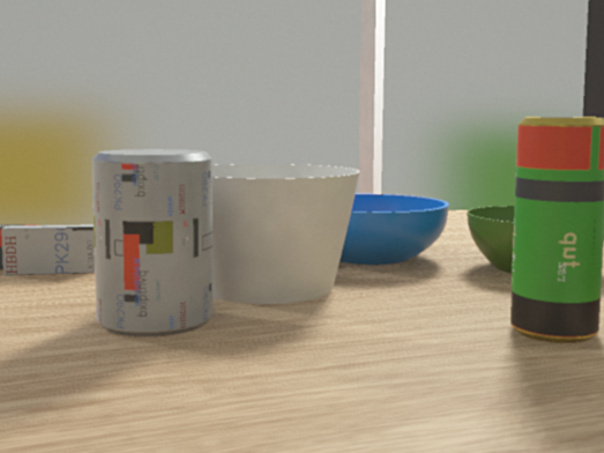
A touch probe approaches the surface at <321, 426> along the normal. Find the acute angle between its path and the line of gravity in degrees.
0 deg

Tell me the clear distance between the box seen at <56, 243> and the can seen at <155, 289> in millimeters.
127 mm

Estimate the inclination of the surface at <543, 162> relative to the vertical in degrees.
0 deg

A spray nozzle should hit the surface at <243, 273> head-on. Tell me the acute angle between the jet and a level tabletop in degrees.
13 deg

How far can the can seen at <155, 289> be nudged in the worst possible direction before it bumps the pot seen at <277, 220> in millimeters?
11 mm

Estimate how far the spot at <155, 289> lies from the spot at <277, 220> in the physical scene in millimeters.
104 mm

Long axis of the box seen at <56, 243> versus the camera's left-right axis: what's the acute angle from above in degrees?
9 deg

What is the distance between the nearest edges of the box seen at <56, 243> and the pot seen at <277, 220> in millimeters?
92 mm

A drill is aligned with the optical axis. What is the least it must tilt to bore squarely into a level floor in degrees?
81 deg

